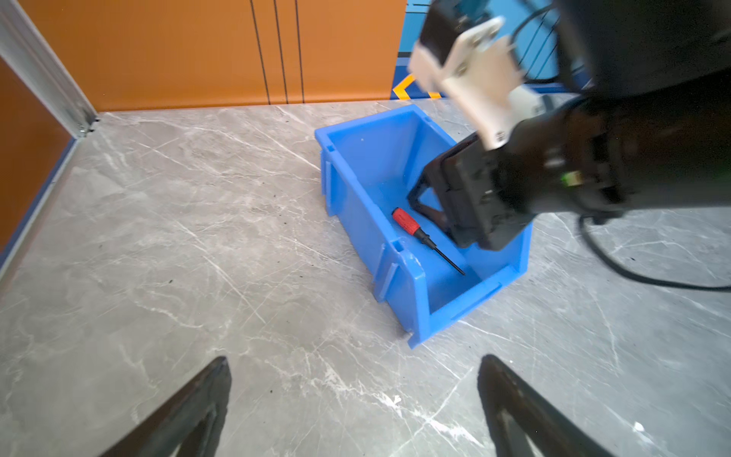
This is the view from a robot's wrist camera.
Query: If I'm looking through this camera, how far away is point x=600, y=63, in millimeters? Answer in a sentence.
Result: In camera coordinates, point x=600, y=63 has a depth of 91 mm.
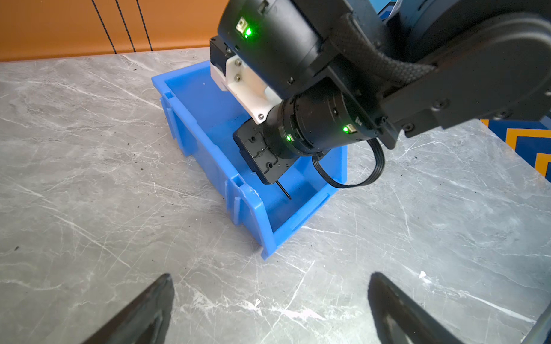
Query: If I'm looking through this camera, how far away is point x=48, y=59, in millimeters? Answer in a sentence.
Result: In camera coordinates, point x=48, y=59 has a depth of 374 mm.
